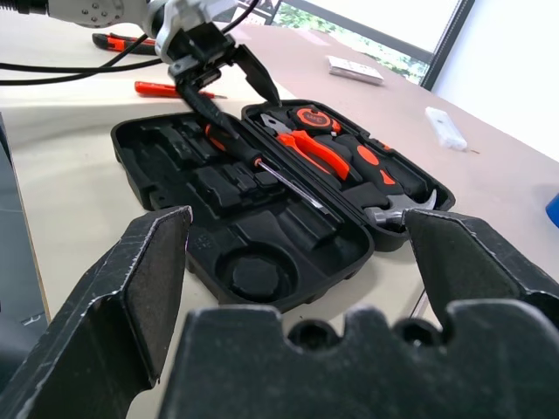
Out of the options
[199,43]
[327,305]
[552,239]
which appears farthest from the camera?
[552,239]

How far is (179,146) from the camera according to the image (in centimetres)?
33.4

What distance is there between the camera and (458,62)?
1002mm

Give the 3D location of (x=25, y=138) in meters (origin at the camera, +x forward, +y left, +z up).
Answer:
(0.333, 0.242, 0.069)

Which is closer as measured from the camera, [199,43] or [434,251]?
[434,251]

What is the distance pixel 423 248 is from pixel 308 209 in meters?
0.223

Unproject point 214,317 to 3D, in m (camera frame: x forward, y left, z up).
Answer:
(0.051, 0.009, -0.016)

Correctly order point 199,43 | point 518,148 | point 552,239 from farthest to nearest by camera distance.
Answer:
1. point 518,148
2. point 552,239
3. point 199,43

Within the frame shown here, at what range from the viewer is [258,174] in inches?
12.79

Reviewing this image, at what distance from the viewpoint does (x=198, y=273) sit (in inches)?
9.63

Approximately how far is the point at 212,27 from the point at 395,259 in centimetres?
28.4

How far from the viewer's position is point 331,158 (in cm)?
37.5

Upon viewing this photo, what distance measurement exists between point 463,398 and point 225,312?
32mm

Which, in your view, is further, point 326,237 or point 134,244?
point 326,237

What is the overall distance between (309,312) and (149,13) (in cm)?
30.9

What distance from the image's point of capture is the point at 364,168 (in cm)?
37.9

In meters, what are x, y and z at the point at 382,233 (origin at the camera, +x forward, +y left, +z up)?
(0.301, -0.094, -0.021)

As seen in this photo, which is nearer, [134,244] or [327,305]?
[134,244]

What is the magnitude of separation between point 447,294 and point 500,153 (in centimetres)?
67.0

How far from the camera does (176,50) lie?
335 millimetres

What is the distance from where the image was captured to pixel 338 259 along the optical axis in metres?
0.278

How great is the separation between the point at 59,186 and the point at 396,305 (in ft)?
0.983

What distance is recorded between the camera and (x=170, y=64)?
351 mm
